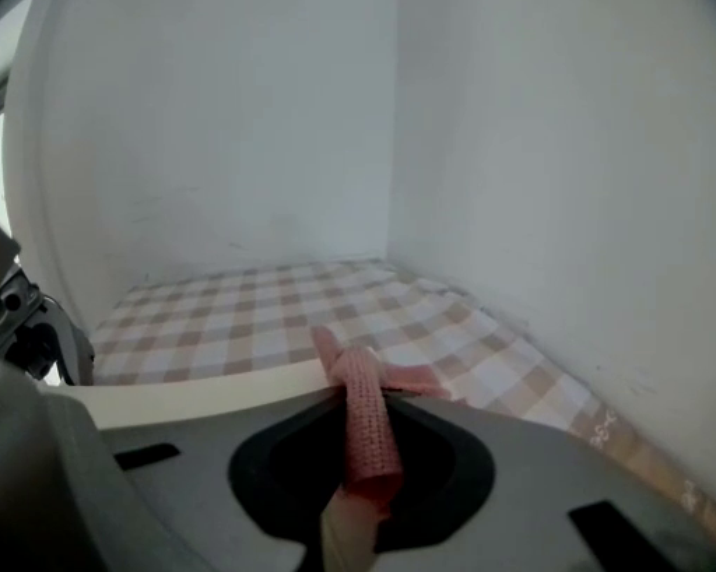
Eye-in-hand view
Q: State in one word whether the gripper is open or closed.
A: Closed
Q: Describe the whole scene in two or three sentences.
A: A wrist or gripper camera looks out over a surface with a beige and white checkered covering, set in a corner between plain pale walls. In the foreground, a piece of pink textured fabric is held at the gripper. Part of some mechanical equipment is visible at the left edge.
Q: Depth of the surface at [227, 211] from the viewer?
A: Roughly 43.4 centimeters
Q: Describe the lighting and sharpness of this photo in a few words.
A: Dim, soft and slightly blurry.
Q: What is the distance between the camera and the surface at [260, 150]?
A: Roughly 40.3 centimeters
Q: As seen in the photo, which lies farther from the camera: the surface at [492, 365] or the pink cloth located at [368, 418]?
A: The surface at [492, 365]
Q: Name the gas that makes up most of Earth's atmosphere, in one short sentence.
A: Nitrogen makes up most of Earth's atmosphere.
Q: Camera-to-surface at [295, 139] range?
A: Roughly 41.8 centimeters
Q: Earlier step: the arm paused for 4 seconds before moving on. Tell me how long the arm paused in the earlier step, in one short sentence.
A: The arm paused for 4 seconds.
